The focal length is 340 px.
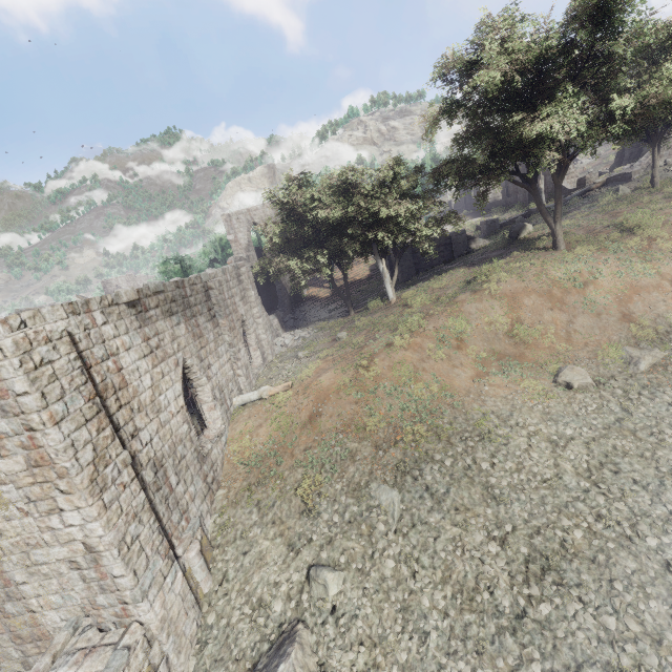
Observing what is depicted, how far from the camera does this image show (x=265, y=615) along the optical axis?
8.62m

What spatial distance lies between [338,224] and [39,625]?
20243mm

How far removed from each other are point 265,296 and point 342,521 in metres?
29.4

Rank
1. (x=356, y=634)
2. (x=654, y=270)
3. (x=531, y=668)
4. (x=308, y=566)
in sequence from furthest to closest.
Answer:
(x=654, y=270) > (x=308, y=566) > (x=356, y=634) > (x=531, y=668)

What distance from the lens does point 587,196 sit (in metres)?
29.6

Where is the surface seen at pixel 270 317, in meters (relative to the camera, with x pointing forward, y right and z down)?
(25.75, -5.03, -1.41)

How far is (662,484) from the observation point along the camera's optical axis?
8.99m

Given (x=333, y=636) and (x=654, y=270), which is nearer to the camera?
(x=333, y=636)

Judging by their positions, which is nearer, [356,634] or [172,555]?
[356,634]

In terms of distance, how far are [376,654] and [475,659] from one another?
2.05 m

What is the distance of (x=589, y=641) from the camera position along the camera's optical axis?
6.70m

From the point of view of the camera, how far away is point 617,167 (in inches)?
1502

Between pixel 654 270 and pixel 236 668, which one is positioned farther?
pixel 654 270

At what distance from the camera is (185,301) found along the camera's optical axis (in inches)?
513

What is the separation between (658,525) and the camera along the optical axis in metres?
8.16

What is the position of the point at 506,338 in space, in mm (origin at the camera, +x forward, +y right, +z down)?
(15312, 7776, 120)

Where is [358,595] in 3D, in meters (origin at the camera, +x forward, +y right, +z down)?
(8.38, 0.56, 6.48)

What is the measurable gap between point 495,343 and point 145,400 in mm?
13958

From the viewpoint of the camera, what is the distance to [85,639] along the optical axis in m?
7.47

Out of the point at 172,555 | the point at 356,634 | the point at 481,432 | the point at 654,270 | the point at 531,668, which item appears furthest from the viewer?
the point at 654,270

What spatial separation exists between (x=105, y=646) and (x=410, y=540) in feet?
23.9

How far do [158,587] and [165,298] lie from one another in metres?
8.33

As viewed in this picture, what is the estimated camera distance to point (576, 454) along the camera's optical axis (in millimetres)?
10242
